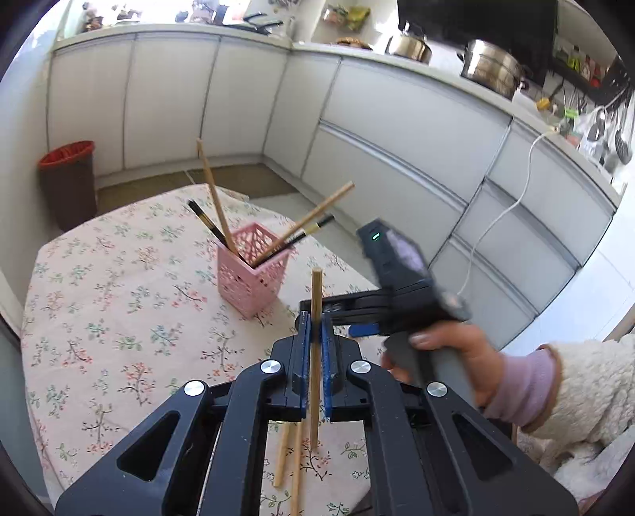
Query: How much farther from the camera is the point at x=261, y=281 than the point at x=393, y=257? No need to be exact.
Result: 10 cm.
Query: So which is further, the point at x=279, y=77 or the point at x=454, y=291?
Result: The point at x=279, y=77.
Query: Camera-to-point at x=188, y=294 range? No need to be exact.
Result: 33 cm.
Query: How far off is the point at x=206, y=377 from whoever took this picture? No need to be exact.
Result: 25 cm.
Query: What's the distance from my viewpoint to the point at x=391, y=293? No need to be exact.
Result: 18 cm.
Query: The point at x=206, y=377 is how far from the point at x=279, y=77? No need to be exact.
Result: 139 cm.
